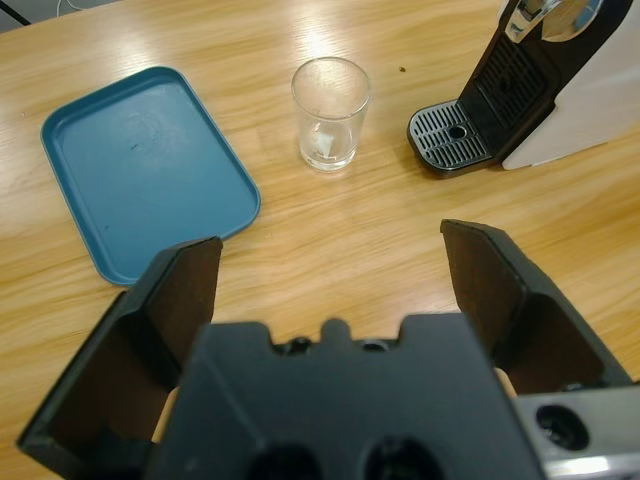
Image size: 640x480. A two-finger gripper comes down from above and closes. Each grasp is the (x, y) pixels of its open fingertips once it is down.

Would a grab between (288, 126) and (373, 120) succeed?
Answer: Yes

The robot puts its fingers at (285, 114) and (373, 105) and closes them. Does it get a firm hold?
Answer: Yes

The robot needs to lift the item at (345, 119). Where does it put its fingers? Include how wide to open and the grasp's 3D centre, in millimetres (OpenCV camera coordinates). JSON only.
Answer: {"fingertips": [[284, 106], [374, 115]], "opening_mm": 90, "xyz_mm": [3, -147, 295]}

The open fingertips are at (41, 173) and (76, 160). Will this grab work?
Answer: Yes

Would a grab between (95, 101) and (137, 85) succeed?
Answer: No

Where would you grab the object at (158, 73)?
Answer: [[198, 125], [220, 116]]

